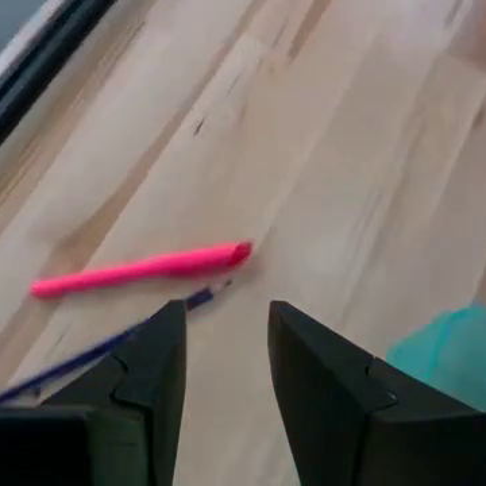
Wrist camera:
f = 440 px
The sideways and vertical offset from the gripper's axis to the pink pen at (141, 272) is 0.04 m left and 0.05 m down.
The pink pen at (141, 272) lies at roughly 0.27 m from the camera.
